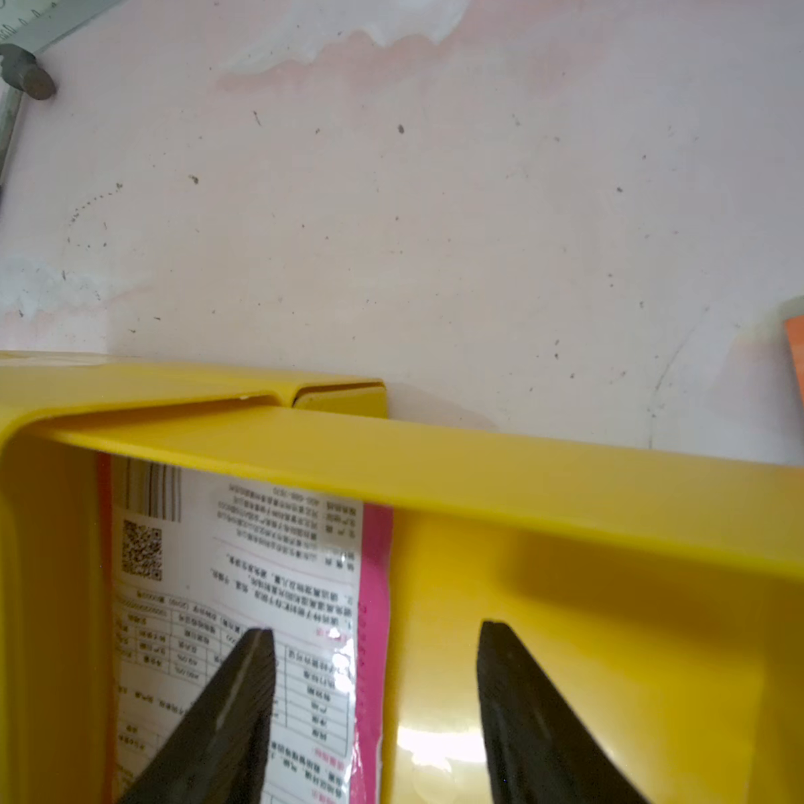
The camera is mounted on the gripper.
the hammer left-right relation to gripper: Left
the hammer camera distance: 284 mm
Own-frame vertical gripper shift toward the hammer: Up
